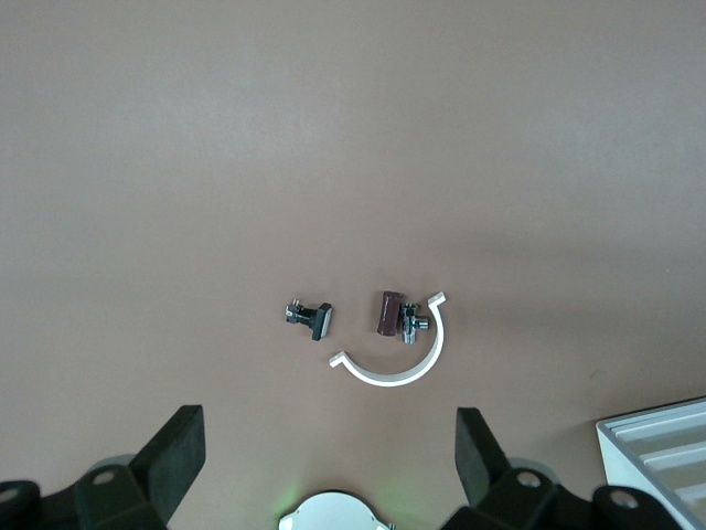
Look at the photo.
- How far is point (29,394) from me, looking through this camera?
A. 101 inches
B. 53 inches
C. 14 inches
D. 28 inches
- D
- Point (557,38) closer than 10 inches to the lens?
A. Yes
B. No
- B
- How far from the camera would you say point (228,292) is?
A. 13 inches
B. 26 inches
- B
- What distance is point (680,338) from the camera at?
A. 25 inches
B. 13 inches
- A
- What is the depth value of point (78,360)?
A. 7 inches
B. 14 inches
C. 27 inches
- C
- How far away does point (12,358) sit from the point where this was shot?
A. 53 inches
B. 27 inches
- B
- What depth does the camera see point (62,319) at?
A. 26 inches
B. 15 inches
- A
